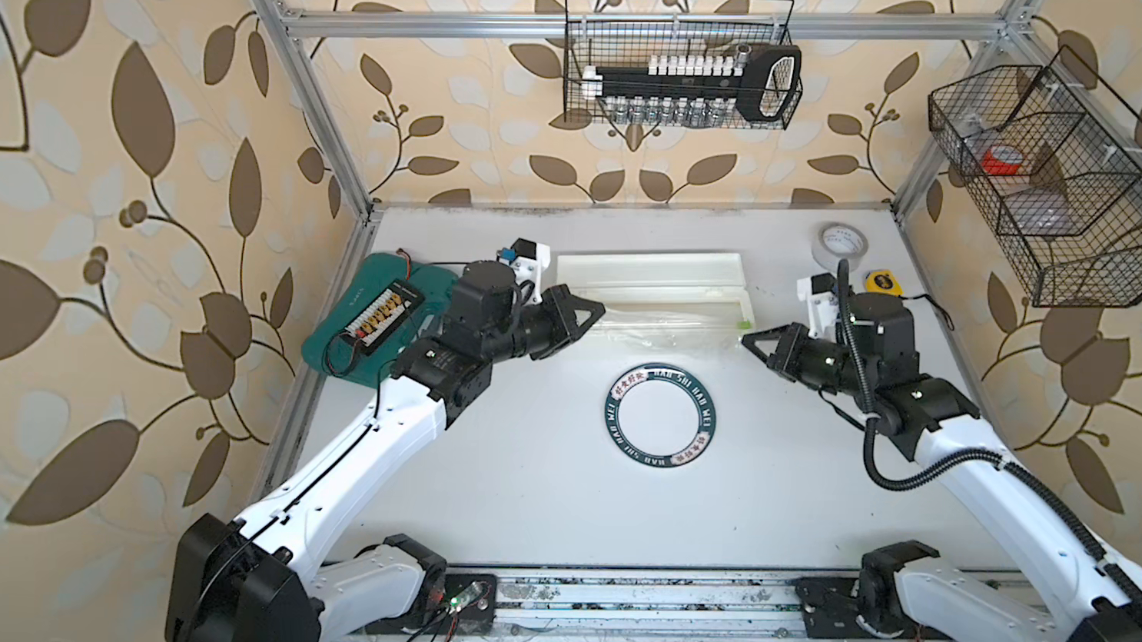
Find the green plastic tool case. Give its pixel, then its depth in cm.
(327, 350), 93.7 cm
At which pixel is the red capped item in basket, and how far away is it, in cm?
(997, 159), 82.1 cm
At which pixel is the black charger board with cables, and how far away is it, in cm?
(372, 326), 96.2 cm
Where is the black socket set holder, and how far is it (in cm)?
(759, 84), 85.8 cm
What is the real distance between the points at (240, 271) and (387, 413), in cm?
51.9
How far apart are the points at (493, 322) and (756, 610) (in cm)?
54.2
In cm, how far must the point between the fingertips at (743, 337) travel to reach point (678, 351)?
9.3
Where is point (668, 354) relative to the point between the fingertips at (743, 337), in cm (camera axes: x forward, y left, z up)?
1.5, 10.4, -2.6
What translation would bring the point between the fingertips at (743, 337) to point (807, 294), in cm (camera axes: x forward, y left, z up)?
-5.4, -7.0, 6.5
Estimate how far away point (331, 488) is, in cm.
45.2
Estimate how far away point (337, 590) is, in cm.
51.6
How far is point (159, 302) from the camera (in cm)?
71.3
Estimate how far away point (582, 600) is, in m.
0.767
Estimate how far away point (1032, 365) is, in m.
0.904
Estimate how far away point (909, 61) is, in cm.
99.9
